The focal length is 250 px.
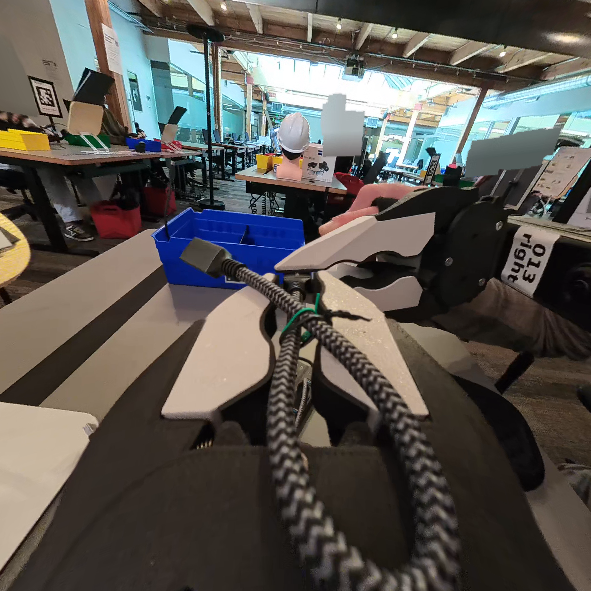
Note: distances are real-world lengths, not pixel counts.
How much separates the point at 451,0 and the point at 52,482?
4964 mm

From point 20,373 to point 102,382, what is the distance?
0.094 m

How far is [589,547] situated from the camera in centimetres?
22.0

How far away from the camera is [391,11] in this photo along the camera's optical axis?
302.3cm

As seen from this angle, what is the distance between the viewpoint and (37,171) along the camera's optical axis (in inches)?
75.81

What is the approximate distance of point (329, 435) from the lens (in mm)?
277

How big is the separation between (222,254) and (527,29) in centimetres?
527.6

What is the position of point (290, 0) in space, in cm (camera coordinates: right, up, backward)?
(-6.2, 360.7, -302.8)

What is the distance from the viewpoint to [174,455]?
54mm

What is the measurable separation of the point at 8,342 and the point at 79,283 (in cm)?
15.8

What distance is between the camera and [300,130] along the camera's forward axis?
1518 mm

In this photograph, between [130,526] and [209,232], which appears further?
[209,232]

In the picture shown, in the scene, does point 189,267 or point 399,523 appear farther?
point 189,267

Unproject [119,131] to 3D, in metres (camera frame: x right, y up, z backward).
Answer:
(-2.074, 1.933, -2.919)

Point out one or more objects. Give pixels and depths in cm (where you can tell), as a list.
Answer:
- black-and-white braided cable (286, 367)
- counter (64, 319): 37.5 cm
- blue bin (230, 249)
- small black plug (295, 281): 13.7 cm
- green twist tie (305, 311)
- dark grey plug (206, 255): 12.5 cm

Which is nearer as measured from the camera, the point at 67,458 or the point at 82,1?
the point at 67,458

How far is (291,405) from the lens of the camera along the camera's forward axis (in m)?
0.064

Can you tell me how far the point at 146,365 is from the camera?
1.064 feet
